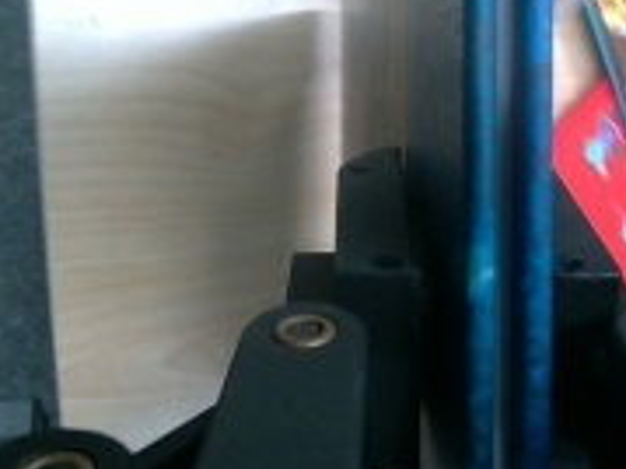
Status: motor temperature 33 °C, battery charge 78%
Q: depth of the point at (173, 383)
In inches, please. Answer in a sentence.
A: It's roughly 14.1 inches from the lens.
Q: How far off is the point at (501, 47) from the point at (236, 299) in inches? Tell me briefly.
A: approx 12.0 inches
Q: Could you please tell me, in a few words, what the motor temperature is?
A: 33 °C
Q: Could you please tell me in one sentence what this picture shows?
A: It is a blurry close-up of black mechanical parts with brass-coloured rings, beside upright blue strips, with a pale wood-grain surface behind and a bright red item at the right edge.
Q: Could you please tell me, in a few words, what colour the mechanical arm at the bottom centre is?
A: Black
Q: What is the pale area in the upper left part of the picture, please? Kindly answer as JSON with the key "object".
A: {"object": "wood-grain surface"}
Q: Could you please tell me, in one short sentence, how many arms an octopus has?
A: An octopus has eight arms.
